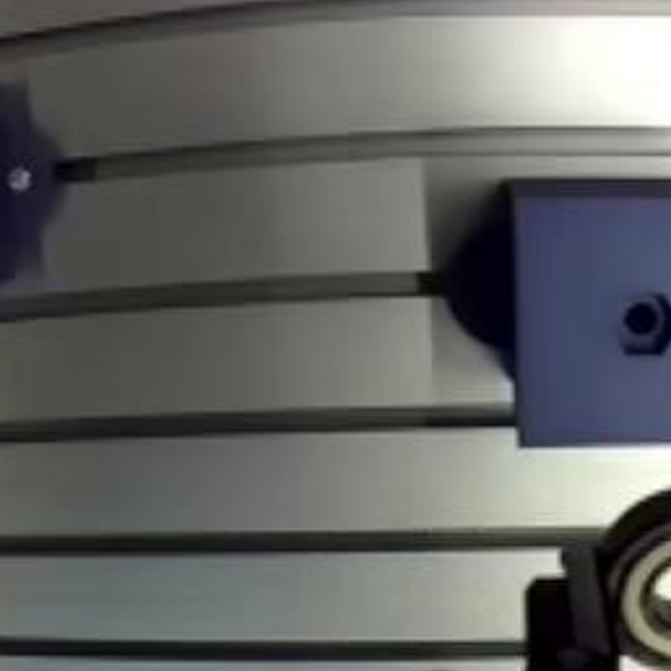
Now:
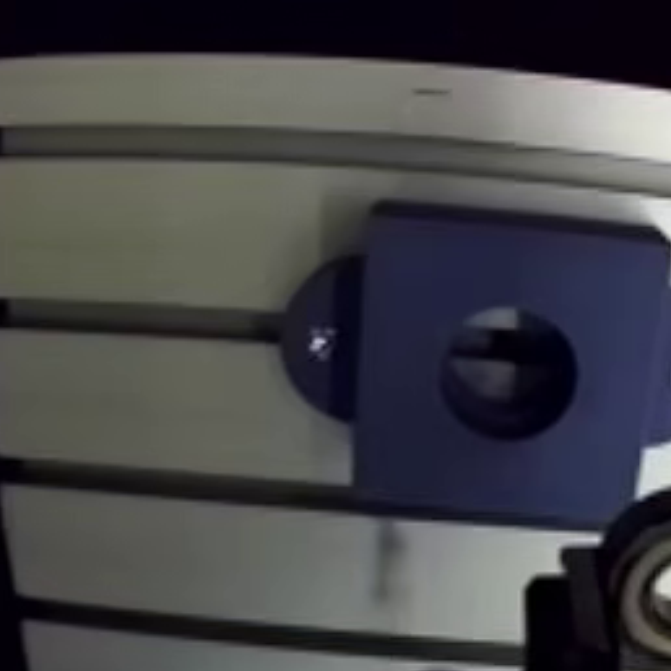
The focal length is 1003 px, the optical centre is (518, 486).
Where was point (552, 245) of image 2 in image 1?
out of view
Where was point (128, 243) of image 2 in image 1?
out of view
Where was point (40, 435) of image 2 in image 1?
out of view
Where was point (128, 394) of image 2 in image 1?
out of view
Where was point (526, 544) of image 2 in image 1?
out of view
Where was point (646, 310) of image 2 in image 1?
out of view
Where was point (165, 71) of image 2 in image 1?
out of view
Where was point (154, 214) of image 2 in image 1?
out of view
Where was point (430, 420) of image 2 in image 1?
out of view
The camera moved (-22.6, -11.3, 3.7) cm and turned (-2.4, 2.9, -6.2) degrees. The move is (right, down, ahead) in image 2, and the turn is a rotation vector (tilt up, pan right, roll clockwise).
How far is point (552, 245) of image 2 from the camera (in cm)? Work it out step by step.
Match in image 1: out of view, so can't triangulate
Depth ≈ 23.5 cm
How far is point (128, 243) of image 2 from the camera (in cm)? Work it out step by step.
Match in image 1: out of view, so can't triangulate
Depth ≈ 25.3 cm
